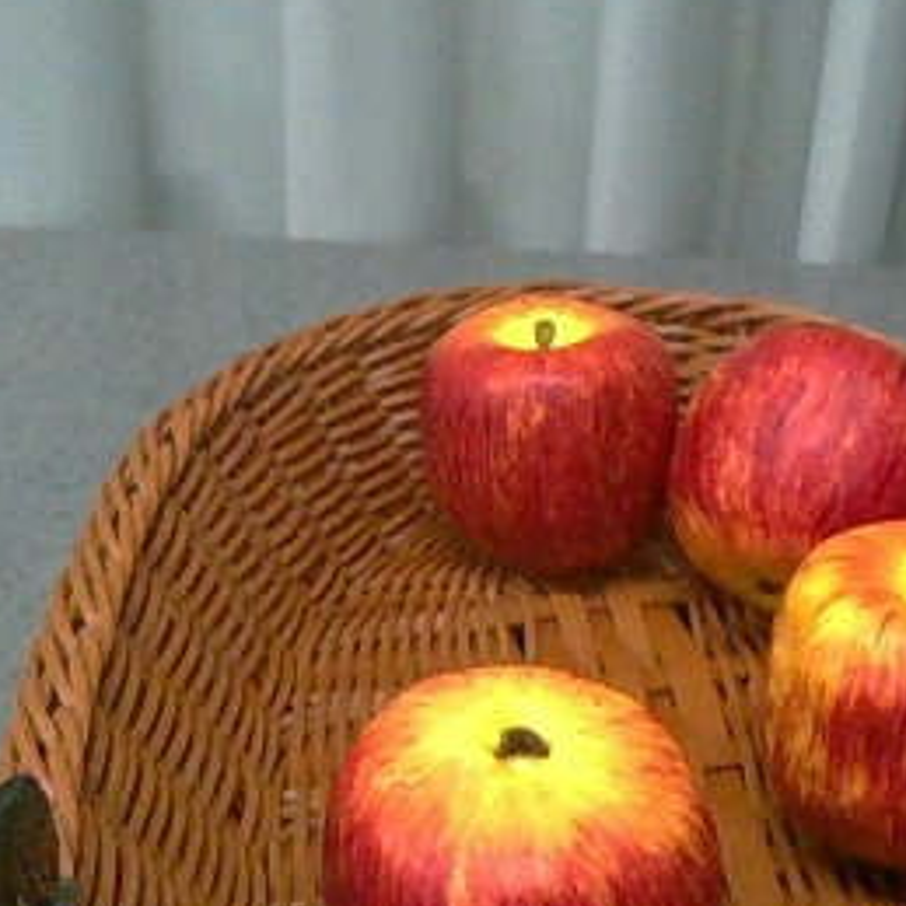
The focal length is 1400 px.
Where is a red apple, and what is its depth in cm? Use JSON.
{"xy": [519, 841], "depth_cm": 21.2}
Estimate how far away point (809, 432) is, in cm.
32.2
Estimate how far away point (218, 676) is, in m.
0.316
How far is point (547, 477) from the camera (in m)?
0.344
